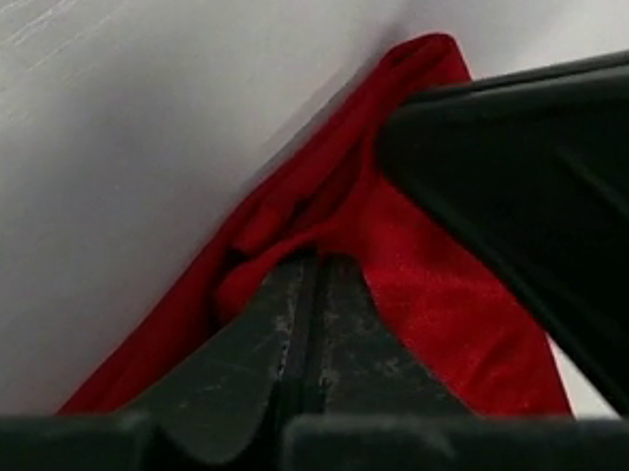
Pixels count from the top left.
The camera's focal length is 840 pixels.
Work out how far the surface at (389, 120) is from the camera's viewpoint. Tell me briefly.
It's 5.3 in away.
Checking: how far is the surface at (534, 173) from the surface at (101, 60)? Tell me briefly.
About 2.5 in, straight-line.
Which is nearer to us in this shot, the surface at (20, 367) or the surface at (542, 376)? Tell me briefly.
Going with the surface at (20, 367).
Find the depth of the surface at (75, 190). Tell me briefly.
Roughly 4.8 in.
